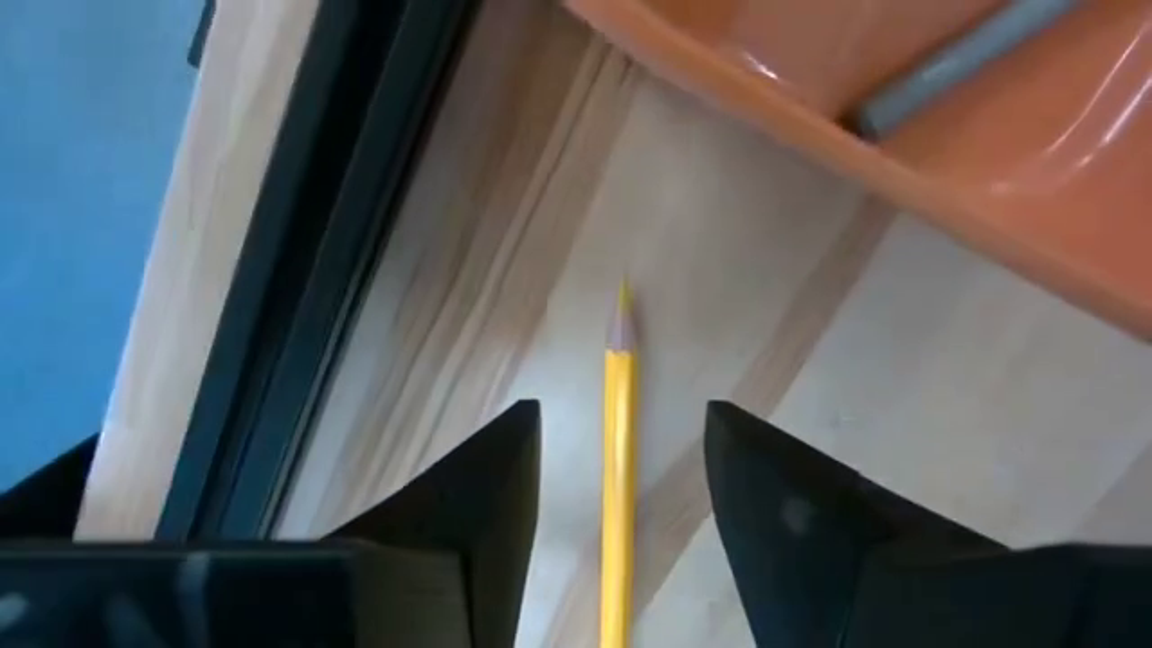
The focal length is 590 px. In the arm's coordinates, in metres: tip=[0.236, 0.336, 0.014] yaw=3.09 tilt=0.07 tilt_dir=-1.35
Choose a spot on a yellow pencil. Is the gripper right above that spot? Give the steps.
Yellow pencil: pixel (616, 472)
Going straight down, the gripper lands at: (627, 390)
Offset right in the picture ≈ -0.002 m
Offset up in the picture ≈ -0.020 m
Picture right, in the arm's axes = (cos(yaw), sin(yaw)) = (cos(3.09), sin(3.09)) = (-0.999, 0.052)
Picture up, in the arm's axes = (-sin(yaw), cos(yaw)) = (-0.052, -0.999)
Move = offset right × picture right + offset up × picture up = -0.002 × (-0.999, 0.052) + (-0.020) × (-0.052, -0.999) = (0.003, 0.020) m
Goal = tip + move = (0.236, 0.336) + (0.003, 0.020) = (0.239, 0.356) m
Length of the move = √(0.003² + 0.020²) = 0.02022 m
Lined up (within 0.02 m)? 0.02022 ≥ 0.02, so no
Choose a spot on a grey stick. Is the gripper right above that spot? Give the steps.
Grey stick: pixel (954, 71)
Going straight down, the gripper lands at: (627, 390)
Offset right in the picture ≈ 0.063 m
Offset up in the picture ≈ 0.065 m
Picture right, in the arm's axes = (cos(yaw), sin(yaw)) = (cos(3.09), sin(3.09)) = (-0.999, 0.052)
Picture up, in the arm's axes = (-sin(yaw), cos(yaw)) = (-0.052, -0.999)
Move = offset right × picture right + offset up × picture up = 0.063 × (-0.999, 0.052) + 0.065 × (-0.052, -0.999) = (-0.066, -0.062) m
Goal = tip + move = (0.236, 0.336) + (-0.066, -0.062) = (0.170, 0.274) m
Length of the move = √((-0.066)² + (-0.062)²) = 0.091 m
Lined up (within 0.02 m)? 0.091 ≥ 0.02, so no
